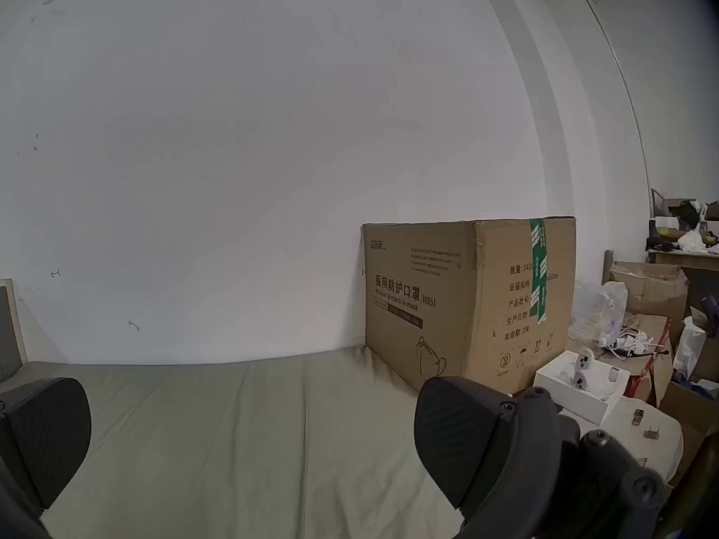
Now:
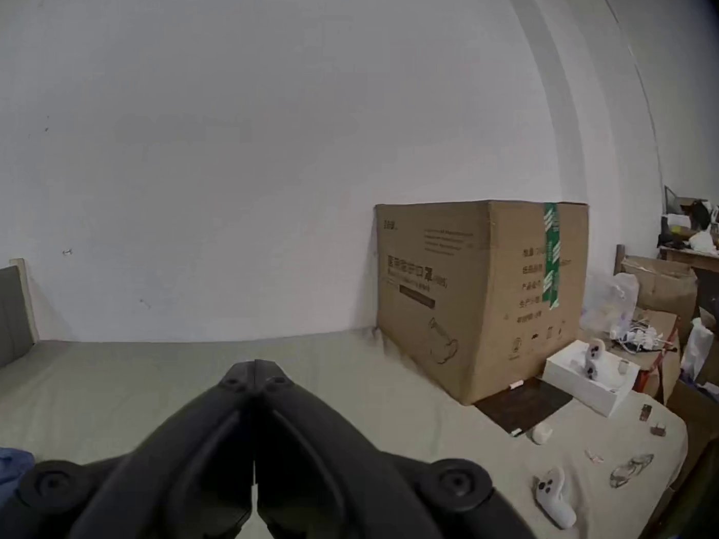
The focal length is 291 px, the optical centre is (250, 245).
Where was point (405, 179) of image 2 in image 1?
[391, 198]
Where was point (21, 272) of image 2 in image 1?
[9, 292]
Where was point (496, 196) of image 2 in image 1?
[483, 215]
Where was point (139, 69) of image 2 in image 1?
[127, 89]
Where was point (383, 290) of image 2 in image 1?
[371, 309]
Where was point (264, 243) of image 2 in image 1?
[251, 265]
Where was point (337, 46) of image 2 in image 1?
[324, 67]
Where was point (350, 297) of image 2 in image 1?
[338, 316]
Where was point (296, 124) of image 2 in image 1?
[283, 145]
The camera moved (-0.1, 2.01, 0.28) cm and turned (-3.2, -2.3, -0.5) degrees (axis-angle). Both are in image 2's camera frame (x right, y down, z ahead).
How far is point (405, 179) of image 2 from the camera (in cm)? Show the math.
Same point in image 1: (391, 198)
Lens distortion: too large to triangulate
Estimated depth ≈ 106.5 cm
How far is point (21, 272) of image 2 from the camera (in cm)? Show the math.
Same point in image 1: (9, 292)
Lens distortion: too large to triangulate
Estimated depth ≈ 103.2 cm
